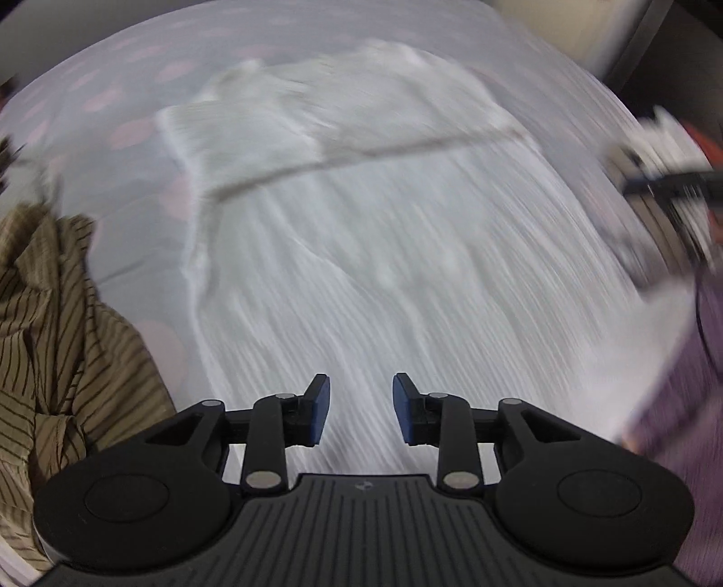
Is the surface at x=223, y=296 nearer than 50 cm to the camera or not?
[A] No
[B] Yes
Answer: [B] Yes
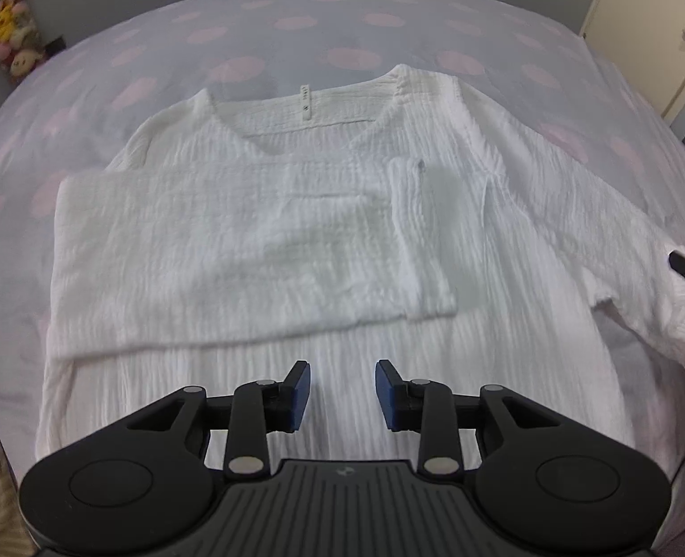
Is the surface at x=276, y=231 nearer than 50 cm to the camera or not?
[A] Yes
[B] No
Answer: [A] Yes
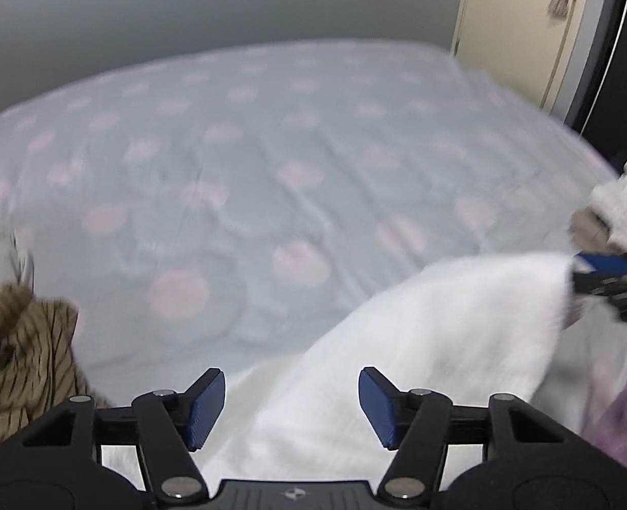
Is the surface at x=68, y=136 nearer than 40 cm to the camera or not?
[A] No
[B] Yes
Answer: [A] No
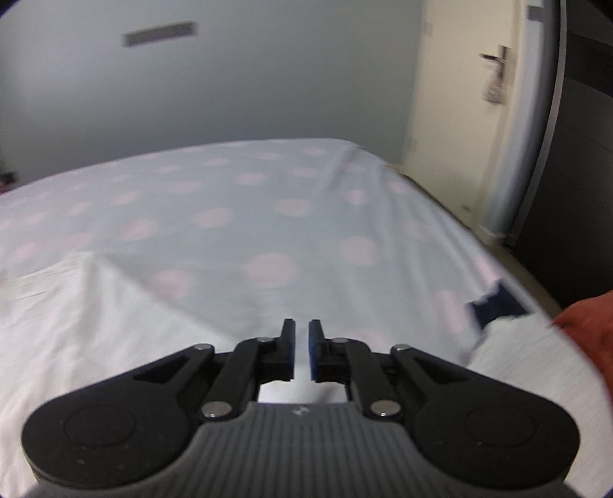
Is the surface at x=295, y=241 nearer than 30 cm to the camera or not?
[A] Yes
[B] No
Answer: [B] No
